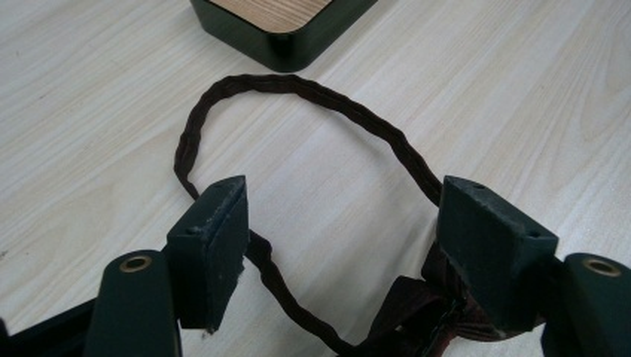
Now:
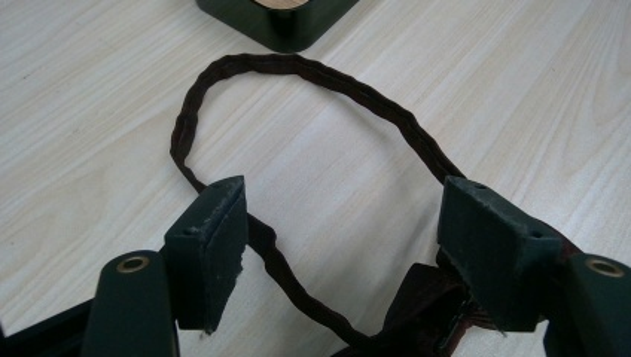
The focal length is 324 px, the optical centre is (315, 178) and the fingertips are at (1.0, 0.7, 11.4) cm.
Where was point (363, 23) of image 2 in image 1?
[359, 42]
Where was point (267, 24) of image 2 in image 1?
[266, 46]
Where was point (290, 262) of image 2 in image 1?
[285, 274]
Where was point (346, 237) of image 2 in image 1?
[338, 250]
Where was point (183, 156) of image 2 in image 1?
[186, 172]
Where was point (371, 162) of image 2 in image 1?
[364, 178]
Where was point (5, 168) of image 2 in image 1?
[22, 183]
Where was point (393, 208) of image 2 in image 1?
[384, 222]
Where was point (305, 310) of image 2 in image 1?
[297, 319]
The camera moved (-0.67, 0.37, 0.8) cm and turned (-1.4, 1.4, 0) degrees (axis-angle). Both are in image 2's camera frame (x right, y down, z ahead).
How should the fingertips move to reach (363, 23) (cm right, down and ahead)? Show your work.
In image 1: (359, 42)
Lens distortion: small
With the camera's turn undone = (359, 42) rotated by (1.4, -1.4, 0) degrees = (351, 33)
Shift in x = 351 − 363 = -12 px
Pixels from centre = 351 − 315 = 36 px
Depth = (focal length × move right − pixels from centre × move ahead) ÷ shift = (324 × (-0.67) − 36 × 0.8) ÷ (-12) = (-217.08 − 28.8) ÷ (-12) = -245.88 ÷ (-12) = 20.5 cm
Right of the camera = (x − centre x) × depth ÷ focal length = (363 − 315) × 20.5 ÷ 324 = 3.0 cm
Down from the camera = (y − centre y) × depth ÷ focal length = (23 − 178) × 20.5 ÷ 324 = -9.8 cm
From the fingertips = (right, down, depth) − fingertips = (3.0, -9.8, 20.5) − (1.0, 0.7, 11.4) = (2.0, -10.5, 9.1) cm
Between the fingers? no
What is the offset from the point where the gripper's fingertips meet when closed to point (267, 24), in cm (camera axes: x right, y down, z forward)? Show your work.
In image 1: (266, 46)
Lens distortion: small, but there's too little parallax to triangulate reliably
Depth by eye ≈ 17.9 cm
Right of the camera = (x − centre x) × depth ÷ focal length = (267 − 315) × 17.9 ÷ 324 = -2.7 cm
Down from the camera = (y − centre y) × depth ÷ focal length = (24 − 178) × 17.9 ÷ 324 = -8.5 cm
From the fingertips = (right, down, depth) − fingertips = (-2.7, -8.5, 17.9) − (1.0, 0.7, 11.4) = (-3.7, -9.2, 6.5) cm
Between the fingers? no
